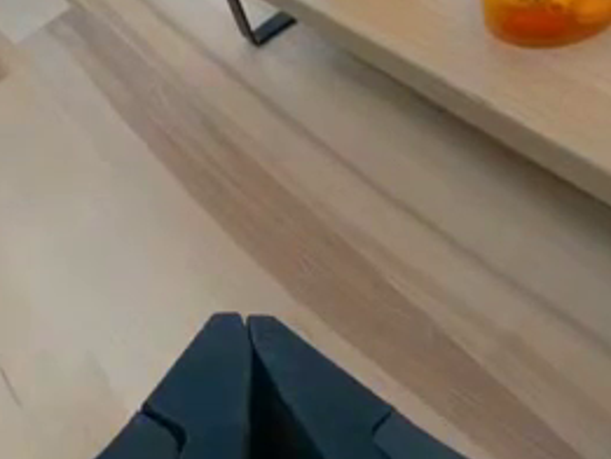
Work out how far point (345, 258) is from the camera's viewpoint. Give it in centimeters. 26.0 centimeters
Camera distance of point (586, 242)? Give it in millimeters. 240 millimeters
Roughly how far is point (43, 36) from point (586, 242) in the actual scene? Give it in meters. 0.313 meters
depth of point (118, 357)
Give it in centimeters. 25.8 centimeters
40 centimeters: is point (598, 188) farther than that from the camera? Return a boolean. false
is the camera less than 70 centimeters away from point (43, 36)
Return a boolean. true
